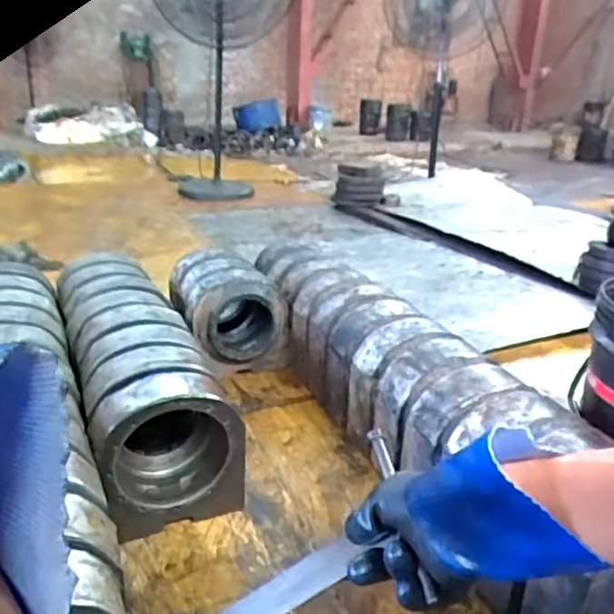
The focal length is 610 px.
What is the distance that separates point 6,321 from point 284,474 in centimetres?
58.6

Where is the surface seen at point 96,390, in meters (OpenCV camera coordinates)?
(-0.339, 0.134, 0.989)

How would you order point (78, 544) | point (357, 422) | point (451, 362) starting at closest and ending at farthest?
point (78, 544) < point (451, 362) < point (357, 422)

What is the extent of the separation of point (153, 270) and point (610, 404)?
6.176ft

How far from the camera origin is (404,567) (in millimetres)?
454

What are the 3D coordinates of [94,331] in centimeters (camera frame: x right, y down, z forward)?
(-40.6, 4.6, 117.5)

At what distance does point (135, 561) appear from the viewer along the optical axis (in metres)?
0.923

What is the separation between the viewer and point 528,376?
5.322 feet

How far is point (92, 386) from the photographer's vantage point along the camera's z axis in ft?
3.331

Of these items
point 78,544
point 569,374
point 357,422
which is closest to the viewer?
point 78,544

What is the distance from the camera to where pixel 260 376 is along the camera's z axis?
1.493 metres

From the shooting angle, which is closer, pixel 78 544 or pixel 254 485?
pixel 78 544

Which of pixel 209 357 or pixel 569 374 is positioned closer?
pixel 209 357

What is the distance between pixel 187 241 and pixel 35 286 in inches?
60.30

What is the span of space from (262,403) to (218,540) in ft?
1.471

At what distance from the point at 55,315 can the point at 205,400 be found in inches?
20.89

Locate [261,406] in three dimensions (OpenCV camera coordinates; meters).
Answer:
(-0.103, 0.224, 1.382)

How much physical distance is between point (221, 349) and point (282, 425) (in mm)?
267

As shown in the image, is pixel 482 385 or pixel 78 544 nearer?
pixel 78 544

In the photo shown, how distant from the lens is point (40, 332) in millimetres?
1136

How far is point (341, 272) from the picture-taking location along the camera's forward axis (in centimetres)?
147.5

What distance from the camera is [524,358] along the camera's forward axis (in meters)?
1.692

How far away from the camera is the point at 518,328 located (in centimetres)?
182.7
